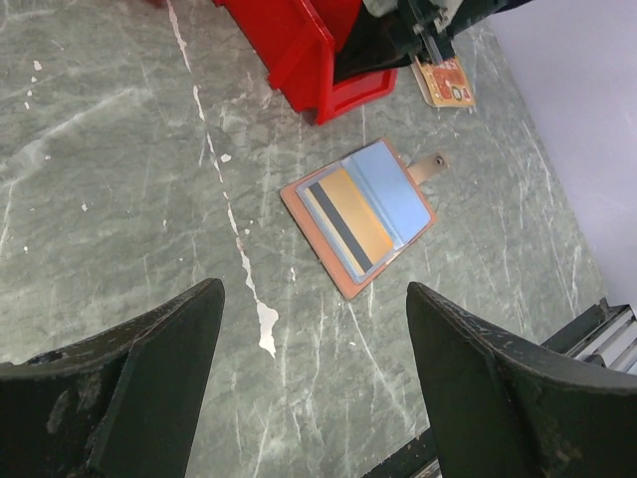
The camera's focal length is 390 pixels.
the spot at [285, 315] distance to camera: 286 mm
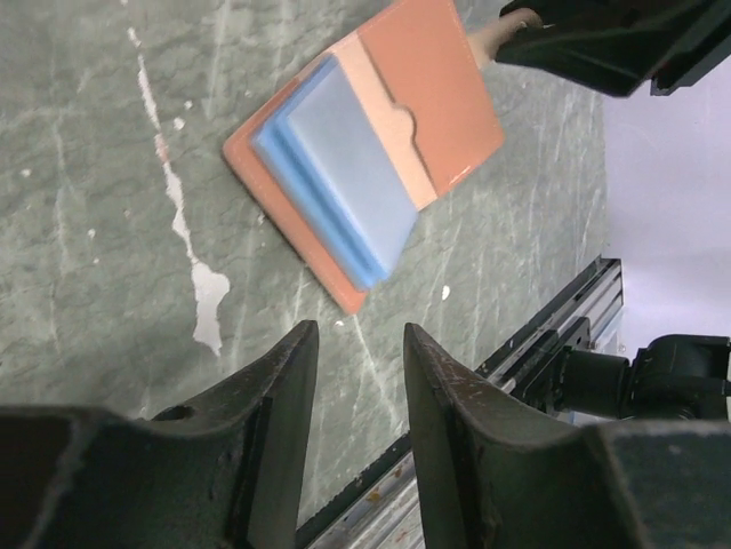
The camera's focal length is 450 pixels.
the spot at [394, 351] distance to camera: 272 mm
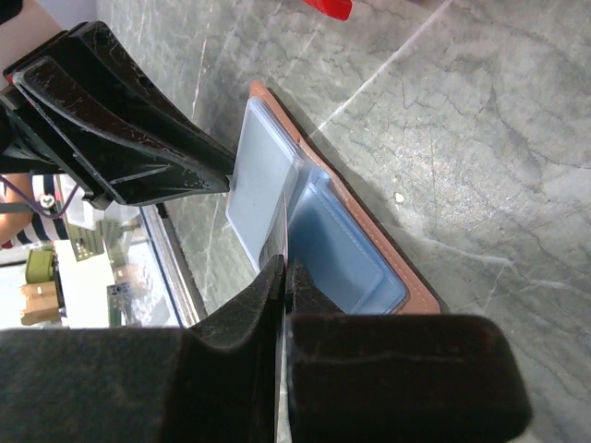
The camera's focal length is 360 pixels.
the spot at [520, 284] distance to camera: 110 mm
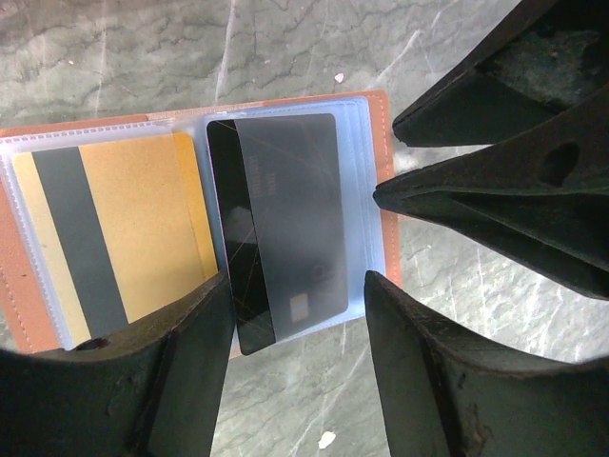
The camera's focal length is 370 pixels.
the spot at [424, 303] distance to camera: 206 mm
